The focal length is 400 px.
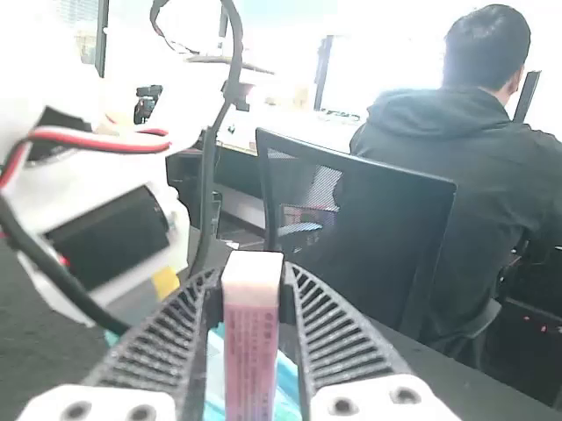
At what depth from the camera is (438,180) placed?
1.904 feet

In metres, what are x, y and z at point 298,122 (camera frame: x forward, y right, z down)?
(2.173, 0.121, -0.453)

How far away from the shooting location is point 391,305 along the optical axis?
670 mm

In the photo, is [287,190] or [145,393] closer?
[145,393]

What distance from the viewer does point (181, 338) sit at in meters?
0.092

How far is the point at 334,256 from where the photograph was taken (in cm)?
70.8

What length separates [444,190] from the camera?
57.9cm

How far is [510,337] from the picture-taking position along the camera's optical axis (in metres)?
1.231

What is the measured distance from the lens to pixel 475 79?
74.5 centimetres

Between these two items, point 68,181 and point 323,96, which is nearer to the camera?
point 68,181

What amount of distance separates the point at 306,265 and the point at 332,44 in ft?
6.392

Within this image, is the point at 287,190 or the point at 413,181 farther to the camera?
the point at 287,190

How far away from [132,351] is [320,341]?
0.042m

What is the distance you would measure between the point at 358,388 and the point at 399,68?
232.6 centimetres

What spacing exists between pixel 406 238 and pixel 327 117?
1.655 meters

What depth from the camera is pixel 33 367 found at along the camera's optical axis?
0.331 metres

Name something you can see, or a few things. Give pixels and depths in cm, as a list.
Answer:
- pink eraser (250,342): 12.4 cm

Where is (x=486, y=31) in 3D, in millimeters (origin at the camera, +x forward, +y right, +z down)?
(720, 380, -314)
